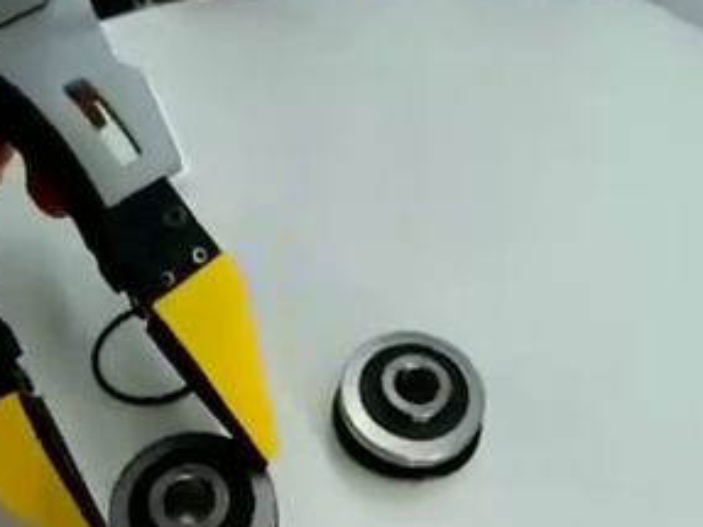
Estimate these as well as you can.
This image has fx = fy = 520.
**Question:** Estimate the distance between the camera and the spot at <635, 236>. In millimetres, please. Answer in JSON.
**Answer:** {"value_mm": 222}

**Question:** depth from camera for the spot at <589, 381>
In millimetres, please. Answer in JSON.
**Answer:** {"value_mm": 163}

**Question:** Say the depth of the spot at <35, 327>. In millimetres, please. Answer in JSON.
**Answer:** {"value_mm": 162}

